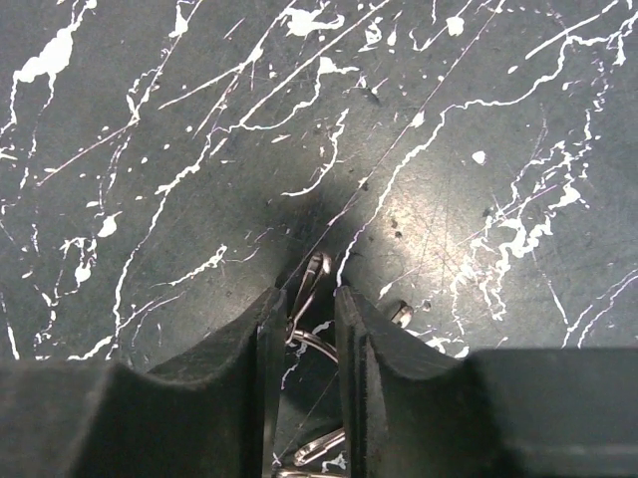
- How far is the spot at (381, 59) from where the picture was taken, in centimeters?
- Maybe 14.4 centimetres.
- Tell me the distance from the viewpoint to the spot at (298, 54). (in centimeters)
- It's roughly 14.6 centimetres from the lens.
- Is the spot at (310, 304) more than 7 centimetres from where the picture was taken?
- yes
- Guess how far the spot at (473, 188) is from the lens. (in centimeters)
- 14.7 centimetres from the camera.
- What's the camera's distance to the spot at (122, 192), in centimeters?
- The camera is 15.4 centimetres from the spot at (122, 192).
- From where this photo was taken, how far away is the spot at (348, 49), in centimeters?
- Approximately 14.5 centimetres.
